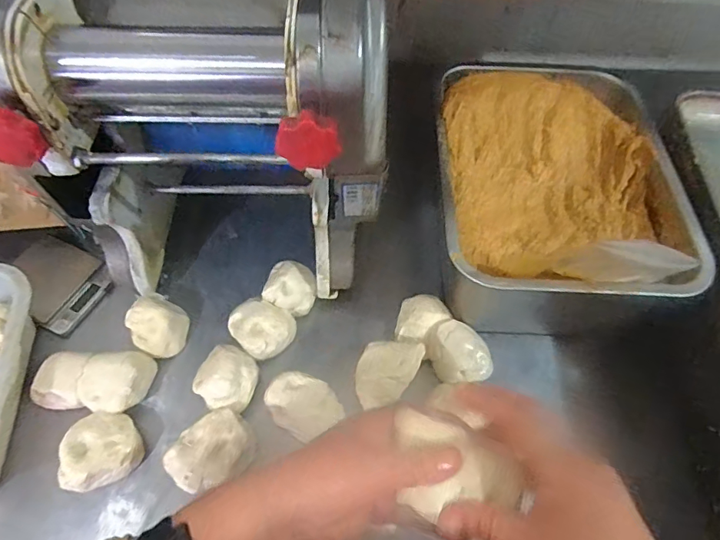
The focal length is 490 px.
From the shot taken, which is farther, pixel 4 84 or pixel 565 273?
pixel 565 273

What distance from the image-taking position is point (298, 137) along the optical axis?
331mm

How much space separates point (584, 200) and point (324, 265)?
31.7cm

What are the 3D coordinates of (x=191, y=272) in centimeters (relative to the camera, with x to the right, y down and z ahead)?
(-22.1, 0.3, 63.8)

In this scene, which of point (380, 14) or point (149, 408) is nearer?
point (380, 14)

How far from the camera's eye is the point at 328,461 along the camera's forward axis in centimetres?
30.0

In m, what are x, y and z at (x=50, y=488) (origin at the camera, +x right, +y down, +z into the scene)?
(-0.328, 0.232, 0.516)

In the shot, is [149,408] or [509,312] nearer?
[149,408]

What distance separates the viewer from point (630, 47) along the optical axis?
0.93 metres

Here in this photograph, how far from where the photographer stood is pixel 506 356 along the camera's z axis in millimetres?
608

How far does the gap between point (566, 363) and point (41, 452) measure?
0.59 m

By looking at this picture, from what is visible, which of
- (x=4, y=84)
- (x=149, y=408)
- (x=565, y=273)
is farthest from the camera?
(x=149, y=408)

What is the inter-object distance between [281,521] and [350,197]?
0.26m

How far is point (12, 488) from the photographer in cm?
49.4

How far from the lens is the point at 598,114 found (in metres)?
0.63

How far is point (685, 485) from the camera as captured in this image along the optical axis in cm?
52.4

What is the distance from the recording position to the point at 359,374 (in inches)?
21.00

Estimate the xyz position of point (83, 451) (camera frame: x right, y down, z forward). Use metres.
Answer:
(-0.274, 0.180, 0.483)

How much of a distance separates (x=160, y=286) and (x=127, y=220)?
0.399ft

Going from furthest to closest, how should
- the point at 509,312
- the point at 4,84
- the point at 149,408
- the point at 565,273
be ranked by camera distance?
1. the point at 509,312
2. the point at 149,408
3. the point at 565,273
4. the point at 4,84

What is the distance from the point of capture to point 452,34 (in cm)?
85.5

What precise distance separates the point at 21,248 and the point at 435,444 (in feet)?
1.94

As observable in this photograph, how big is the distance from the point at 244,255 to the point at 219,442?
0.853ft
